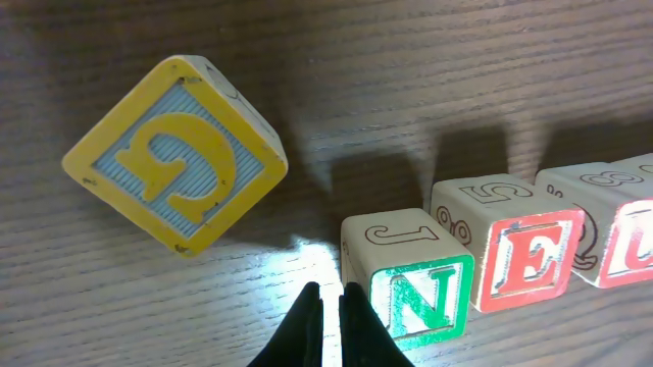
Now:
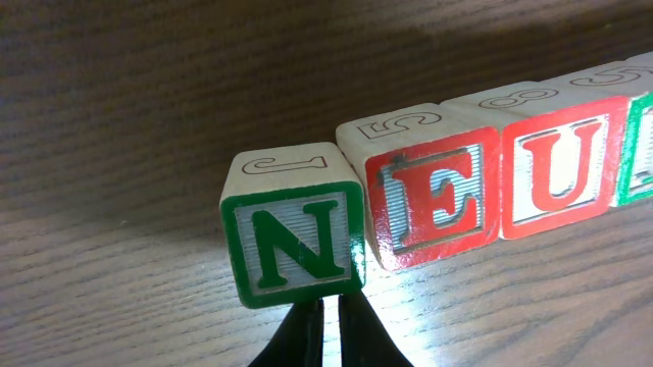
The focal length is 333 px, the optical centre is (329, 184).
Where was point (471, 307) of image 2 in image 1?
[586, 320]
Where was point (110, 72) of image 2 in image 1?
[404, 119]
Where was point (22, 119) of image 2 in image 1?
[331, 150]
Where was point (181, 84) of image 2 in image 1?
[448, 131]
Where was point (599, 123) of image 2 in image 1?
out of view
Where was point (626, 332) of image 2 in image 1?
out of view
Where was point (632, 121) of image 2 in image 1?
out of view
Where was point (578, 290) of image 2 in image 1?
out of view
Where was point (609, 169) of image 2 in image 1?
out of view
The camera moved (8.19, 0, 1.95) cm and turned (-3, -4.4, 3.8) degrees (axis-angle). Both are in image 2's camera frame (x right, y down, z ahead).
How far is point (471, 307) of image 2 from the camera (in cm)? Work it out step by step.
Match in image 1: (586, 320)
Lens distortion: small
With the camera's turn undone = (586, 320) rotated by (3, 4.4, -3.8) degrees = (632, 289)
Shift in x = 632 − 471 = 161 px
Pixels from centre = 632 − 329 = 303 px
Depth = (focal length × move right − pixels from centre × move ahead) / shift = (333 × 8.19 − 303 × 1.95) / 161 = (2727.27 − 590.85) / 161 = 2136.42 / 161 = 13.3 cm
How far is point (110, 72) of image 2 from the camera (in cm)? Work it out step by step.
Match in image 1: (404, 119)
Lens distortion: small
With the camera's turn undone = (404, 119) rotated by (3, 4.4, -3.8) degrees = (427, 93)
Shift in x = 427 − 110 = 317 px
Pixels from centre = 427 − 329 = 98 px
Depth = (focal length × move right − pixels from centre × move ahead) / shift = (333 × 8.19 − 98 × 1.95) / 317 = (2727.27 − 191.1) / 317 = 2536.17 / 317 = 8.0 cm
